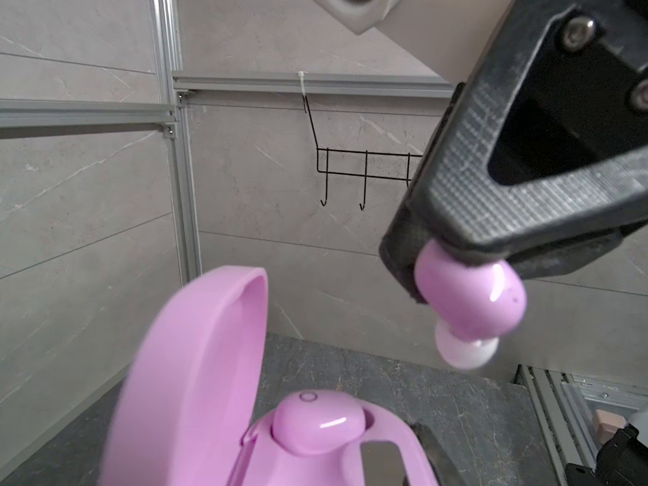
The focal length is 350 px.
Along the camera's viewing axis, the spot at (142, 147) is 674 millimetres out.
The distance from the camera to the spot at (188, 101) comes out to 723 millimetres.
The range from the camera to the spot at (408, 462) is 69 millimetres.
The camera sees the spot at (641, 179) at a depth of 67 millimetres.
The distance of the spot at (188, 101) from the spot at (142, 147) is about 130 millimetres.
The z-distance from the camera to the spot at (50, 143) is 516 millimetres.
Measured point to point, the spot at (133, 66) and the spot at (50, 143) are 203 millimetres apart.
